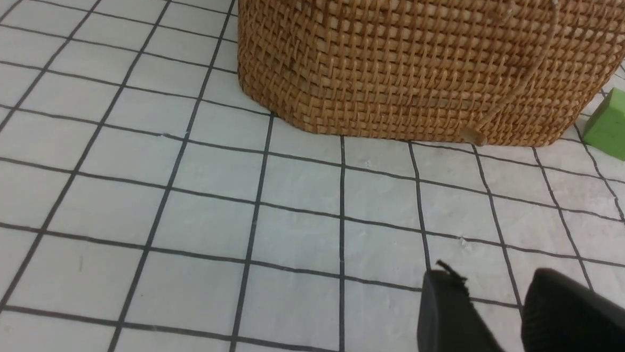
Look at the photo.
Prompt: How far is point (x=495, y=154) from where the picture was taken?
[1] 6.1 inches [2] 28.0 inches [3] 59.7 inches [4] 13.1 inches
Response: [4] 13.1 inches

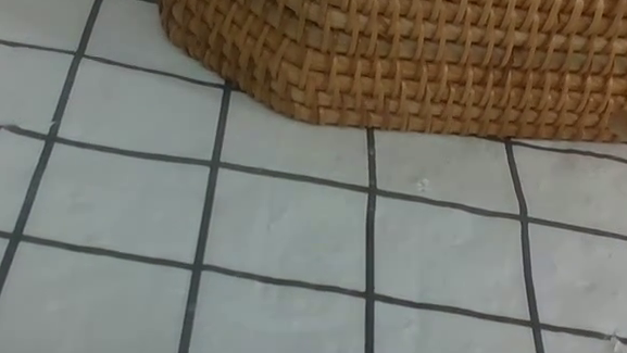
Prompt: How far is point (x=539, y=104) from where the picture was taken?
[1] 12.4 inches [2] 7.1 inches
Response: [1] 12.4 inches

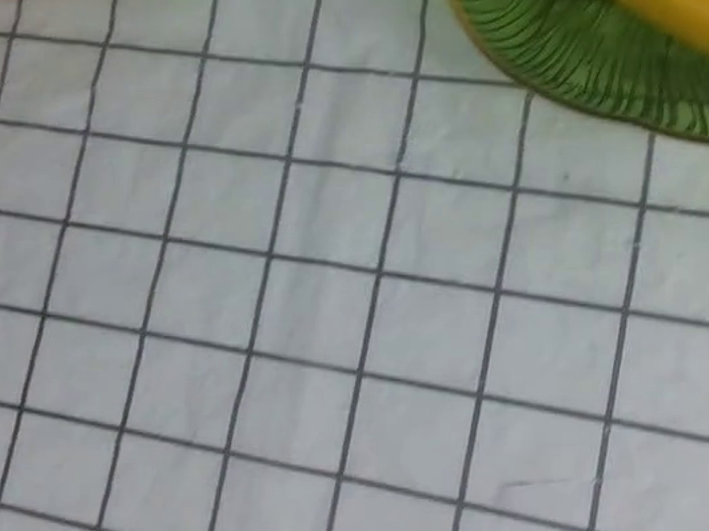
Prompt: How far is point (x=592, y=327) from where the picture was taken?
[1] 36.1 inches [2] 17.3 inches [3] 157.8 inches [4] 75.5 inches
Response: [2] 17.3 inches

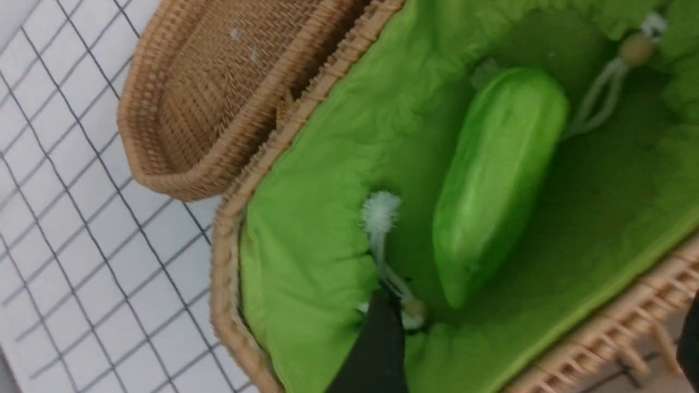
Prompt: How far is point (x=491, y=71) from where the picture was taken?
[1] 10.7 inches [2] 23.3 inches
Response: [1] 10.7 inches

